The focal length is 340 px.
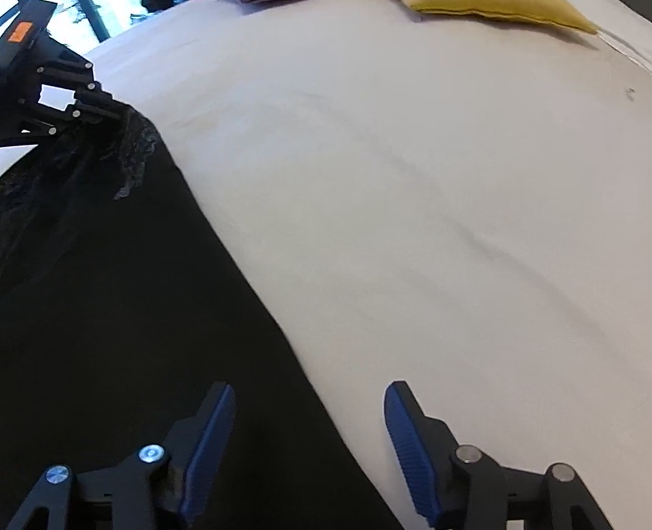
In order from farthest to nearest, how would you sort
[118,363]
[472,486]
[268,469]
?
1. [118,363]
2. [268,469]
3. [472,486]

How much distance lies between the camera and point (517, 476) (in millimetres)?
66

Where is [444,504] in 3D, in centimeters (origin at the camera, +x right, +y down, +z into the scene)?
(2.8, 5.2, 5.9)

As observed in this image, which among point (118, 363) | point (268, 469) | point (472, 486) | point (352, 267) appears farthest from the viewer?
point (352, 267)

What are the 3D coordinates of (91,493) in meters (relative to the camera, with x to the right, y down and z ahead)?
(-0.055, 0.053, 0.053)

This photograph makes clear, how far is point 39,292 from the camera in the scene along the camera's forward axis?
7.07 inches

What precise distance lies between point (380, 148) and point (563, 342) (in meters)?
0.196

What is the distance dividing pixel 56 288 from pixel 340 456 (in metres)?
0.212

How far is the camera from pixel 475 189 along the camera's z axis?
0.233 m

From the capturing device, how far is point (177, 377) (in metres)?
0.150

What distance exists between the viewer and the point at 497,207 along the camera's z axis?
0.222m

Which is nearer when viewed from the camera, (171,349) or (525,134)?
(171,349)

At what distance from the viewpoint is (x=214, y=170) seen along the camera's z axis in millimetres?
271

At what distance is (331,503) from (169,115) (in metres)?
0.401

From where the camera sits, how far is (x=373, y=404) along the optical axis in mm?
161

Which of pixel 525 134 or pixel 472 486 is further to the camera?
pixel 525 134

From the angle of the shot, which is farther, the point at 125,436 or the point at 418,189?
the point at 418,189

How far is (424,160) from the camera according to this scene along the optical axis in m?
0.253

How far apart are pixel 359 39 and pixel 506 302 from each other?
40.0 centimetres

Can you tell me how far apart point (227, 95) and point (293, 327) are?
11.63 inches

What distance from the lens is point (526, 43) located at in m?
0.389

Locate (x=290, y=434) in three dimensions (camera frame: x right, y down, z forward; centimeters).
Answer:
(-1.5, 7.3, 13.5)

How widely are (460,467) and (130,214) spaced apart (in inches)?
9.59
